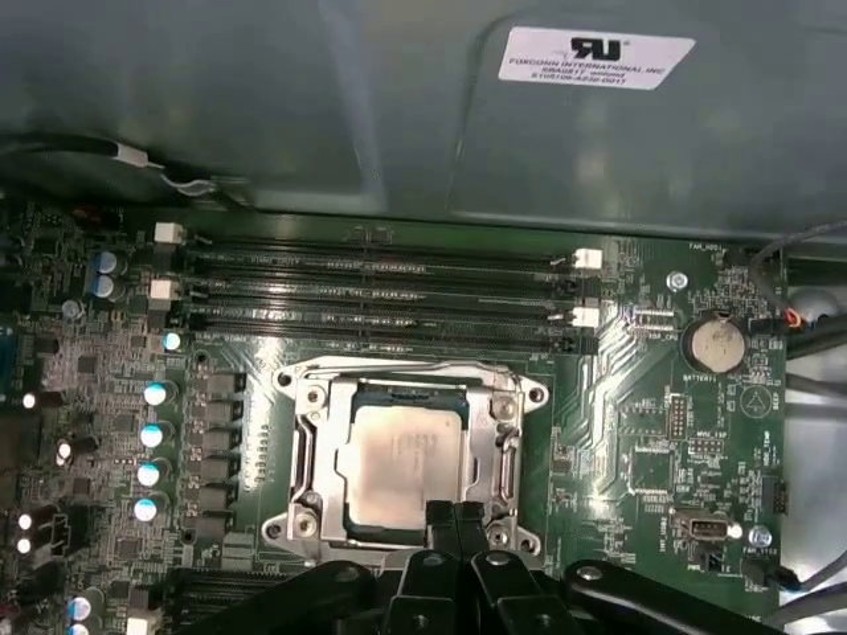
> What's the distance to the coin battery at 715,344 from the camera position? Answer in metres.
Approximately 0.193 metres.
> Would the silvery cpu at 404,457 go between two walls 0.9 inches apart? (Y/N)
N.
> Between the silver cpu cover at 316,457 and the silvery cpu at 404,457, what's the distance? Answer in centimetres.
Approximately 3.2 centimetres.
